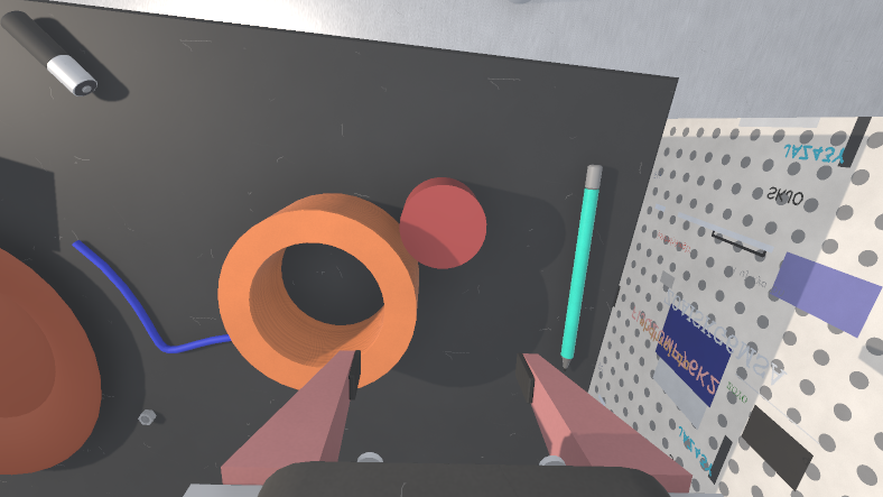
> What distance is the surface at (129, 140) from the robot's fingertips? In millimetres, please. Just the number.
239
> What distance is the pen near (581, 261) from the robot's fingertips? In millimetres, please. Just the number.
147
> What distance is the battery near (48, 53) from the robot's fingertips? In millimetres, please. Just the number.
273
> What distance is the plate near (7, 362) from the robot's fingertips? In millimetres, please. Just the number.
352
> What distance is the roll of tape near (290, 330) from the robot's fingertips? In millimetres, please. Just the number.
143
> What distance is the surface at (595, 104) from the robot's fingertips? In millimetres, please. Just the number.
178
